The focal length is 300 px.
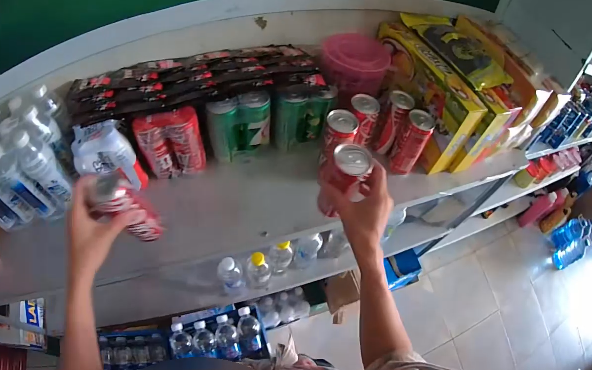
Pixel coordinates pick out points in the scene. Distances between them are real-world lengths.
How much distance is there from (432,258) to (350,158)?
4.802ft

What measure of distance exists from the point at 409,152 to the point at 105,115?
0.560 meters

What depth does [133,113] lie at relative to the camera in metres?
0.457

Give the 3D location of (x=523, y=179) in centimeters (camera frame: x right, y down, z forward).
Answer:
(130.4, -6.5, 137.7)

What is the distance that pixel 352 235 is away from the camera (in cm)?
40.8

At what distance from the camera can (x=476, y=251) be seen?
5.275ft

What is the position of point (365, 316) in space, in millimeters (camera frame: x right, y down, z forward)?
(103, 186, 398)

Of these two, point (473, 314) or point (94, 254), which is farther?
point (473, 314)

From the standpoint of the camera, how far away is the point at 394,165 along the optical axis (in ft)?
2.002

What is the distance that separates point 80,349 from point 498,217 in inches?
82.41

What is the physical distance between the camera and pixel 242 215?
1.758ft

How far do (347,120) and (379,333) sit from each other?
13.28 inches

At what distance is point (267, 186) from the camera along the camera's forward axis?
22.13 inches

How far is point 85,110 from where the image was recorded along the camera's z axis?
42.8 cm

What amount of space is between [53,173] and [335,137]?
49.6cm

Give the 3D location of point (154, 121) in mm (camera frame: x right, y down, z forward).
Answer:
(-236, -112, 467)

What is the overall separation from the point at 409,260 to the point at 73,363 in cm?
136.1

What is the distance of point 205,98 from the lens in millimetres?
488

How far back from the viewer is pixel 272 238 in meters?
0.536
